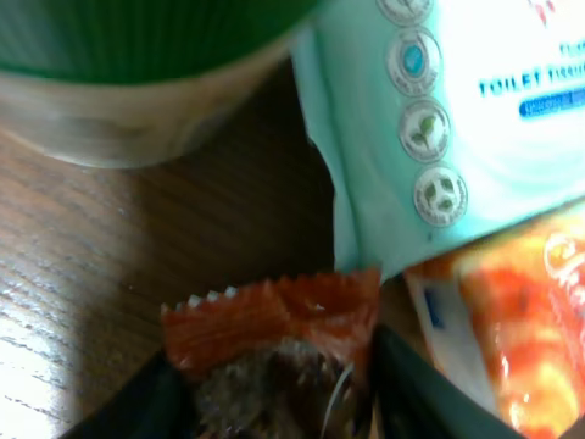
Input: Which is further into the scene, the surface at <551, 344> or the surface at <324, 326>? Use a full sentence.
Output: Of the surface at <551, 344> and the surface at <324, 326>, the camera is farther from the surface at <551, 344>.
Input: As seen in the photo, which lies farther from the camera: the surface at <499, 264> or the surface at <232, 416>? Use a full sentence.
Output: Depth comparison of the surface at <499, 264> and the surface at <232, 416>: the farther is the surface at <499, 264>.
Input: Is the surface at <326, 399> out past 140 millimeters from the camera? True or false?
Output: false
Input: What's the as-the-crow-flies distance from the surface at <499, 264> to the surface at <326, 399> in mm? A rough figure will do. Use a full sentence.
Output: The straight-line distance between the surface at <499, 264> and the surface at <326, 399> is 56 millimeters.
